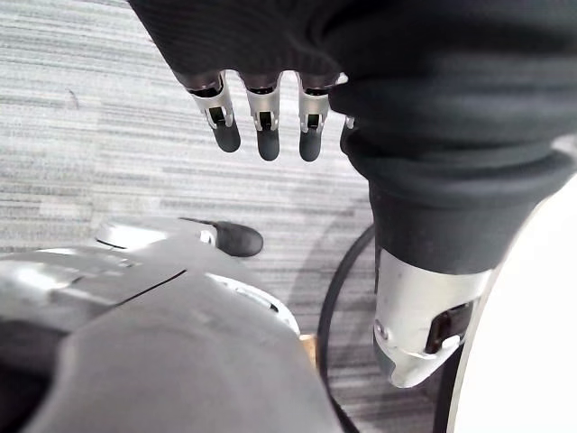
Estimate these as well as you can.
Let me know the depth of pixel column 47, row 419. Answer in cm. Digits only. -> 7.4
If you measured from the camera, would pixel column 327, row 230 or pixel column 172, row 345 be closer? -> pixel column 172, row 345
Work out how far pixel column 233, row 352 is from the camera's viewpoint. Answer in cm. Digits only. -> 11.2
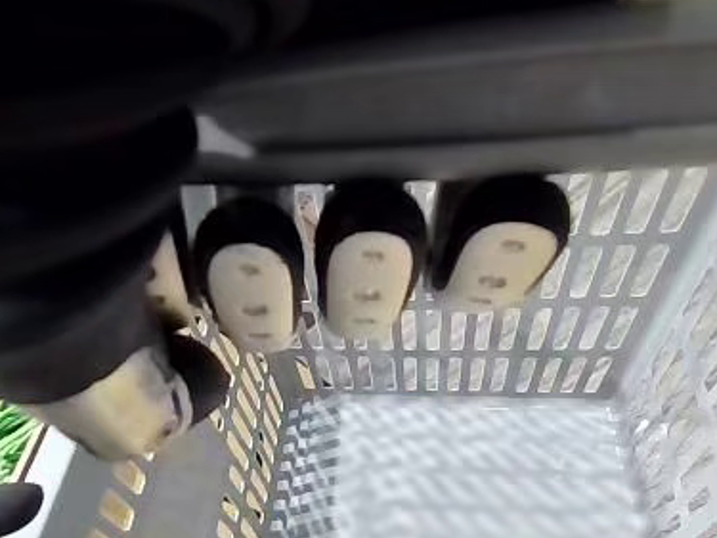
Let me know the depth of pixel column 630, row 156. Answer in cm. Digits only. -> 8.6
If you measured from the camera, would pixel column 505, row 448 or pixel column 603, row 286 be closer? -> pixel column 603, row 286
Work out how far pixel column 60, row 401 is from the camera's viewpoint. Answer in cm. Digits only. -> 7.3
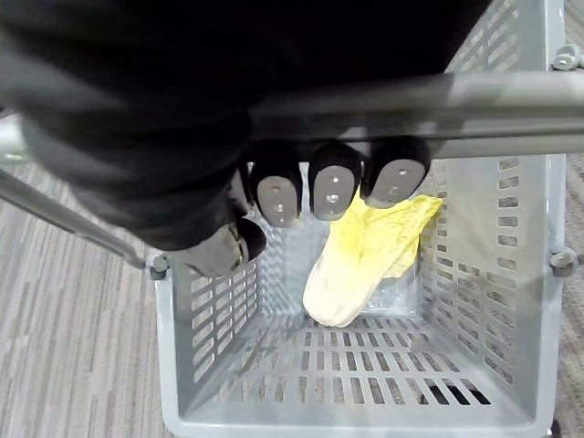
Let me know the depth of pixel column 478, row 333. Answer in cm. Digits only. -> 23.3
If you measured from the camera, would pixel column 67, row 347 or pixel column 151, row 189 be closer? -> pixel column 151, row 189
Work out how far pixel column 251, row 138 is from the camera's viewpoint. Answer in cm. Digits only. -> 8.0
